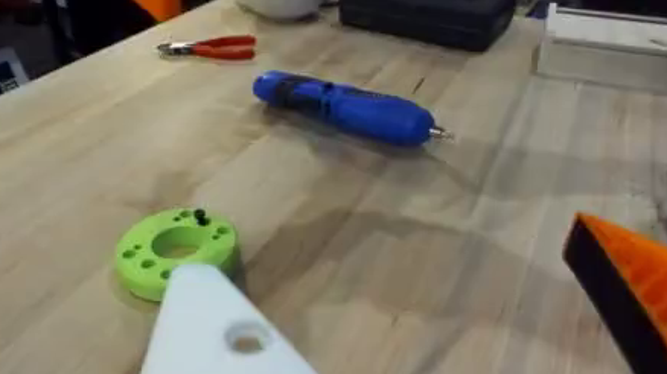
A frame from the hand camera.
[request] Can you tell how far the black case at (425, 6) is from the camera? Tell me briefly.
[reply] Seen from the camera, the black case at (425, 6) lies at a depth of 0.776 m.
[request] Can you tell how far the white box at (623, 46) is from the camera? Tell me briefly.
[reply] Seen from the camera, the white box at (623, 46) lies at a depth of 0.680 m.
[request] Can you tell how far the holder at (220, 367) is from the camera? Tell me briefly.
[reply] Seen from the camera, the holder at (220, 367) lies at a depth of 0.125 m.
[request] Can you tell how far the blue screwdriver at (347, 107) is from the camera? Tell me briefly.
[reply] Seen from the camera, the blue screwdriver at (347, 107) lies at a depth of 0.561 m.
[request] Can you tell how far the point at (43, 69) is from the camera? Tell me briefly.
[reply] Seen from the camera, the point at (43, 69) lies at a depth of 2.959 m.
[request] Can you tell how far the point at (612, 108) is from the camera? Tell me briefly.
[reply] Seen from the camera, the point at (612, 108) lies at a depth of 0.654 m.
